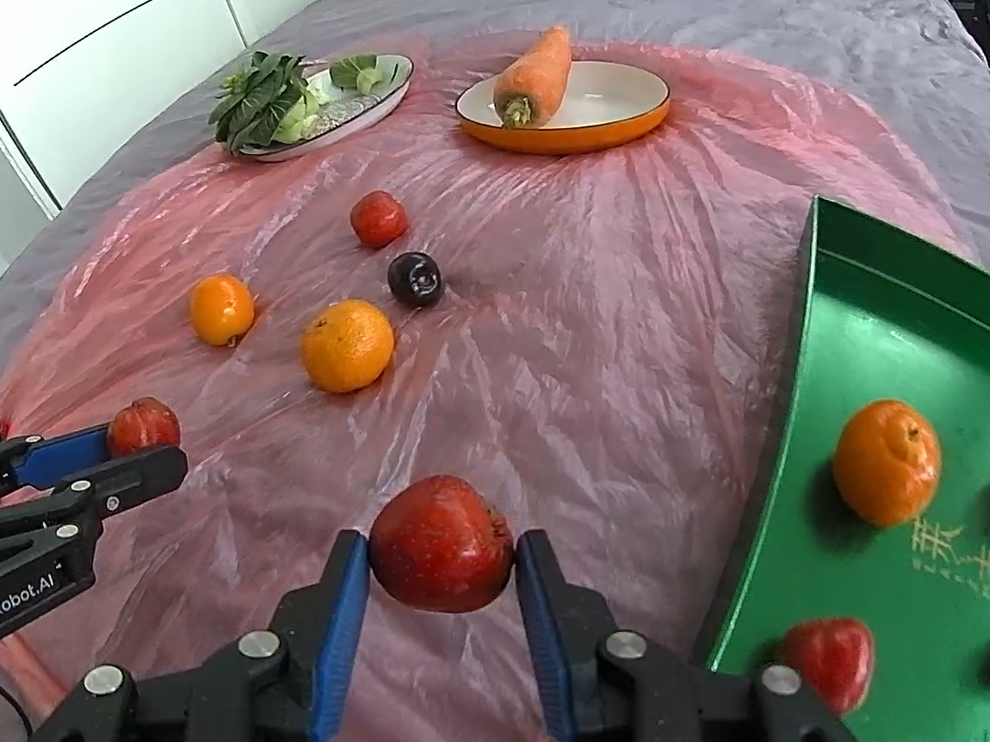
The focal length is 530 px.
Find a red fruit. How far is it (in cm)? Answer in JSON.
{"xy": [439, 546], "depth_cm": 11.0}
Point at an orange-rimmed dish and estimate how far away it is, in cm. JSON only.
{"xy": [616, 103], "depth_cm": 35.0}
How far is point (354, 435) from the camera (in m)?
0.228
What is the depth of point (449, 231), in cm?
29.3
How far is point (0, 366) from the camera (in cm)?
36.5
